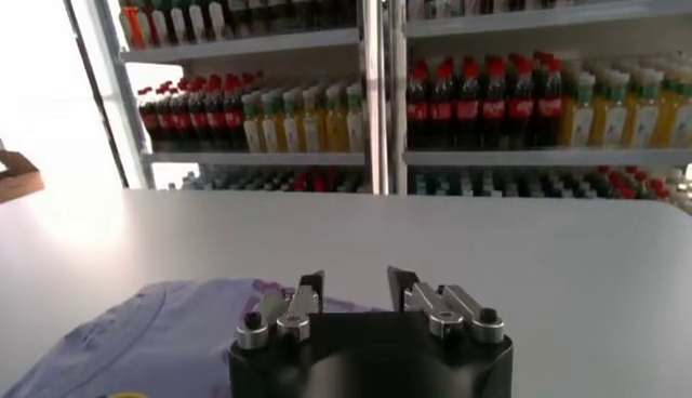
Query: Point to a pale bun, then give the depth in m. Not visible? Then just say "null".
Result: null
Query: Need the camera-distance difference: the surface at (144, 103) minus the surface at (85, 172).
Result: -1.11 metres.
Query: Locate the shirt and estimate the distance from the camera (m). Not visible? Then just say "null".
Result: (151, 335), 0.34 metres
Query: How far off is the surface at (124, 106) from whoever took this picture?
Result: The surface at (124, 106) sits about 2.07 metres away.
